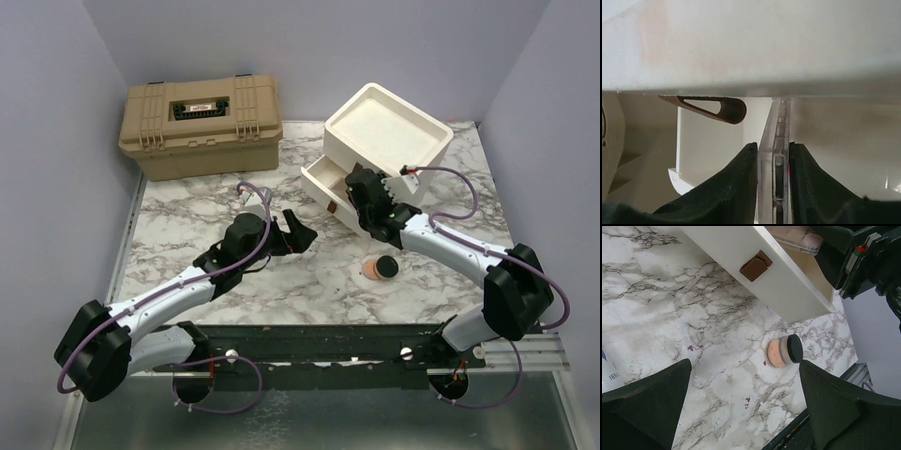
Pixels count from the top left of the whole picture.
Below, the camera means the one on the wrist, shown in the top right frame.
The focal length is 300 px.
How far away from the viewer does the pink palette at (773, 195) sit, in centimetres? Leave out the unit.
13.0
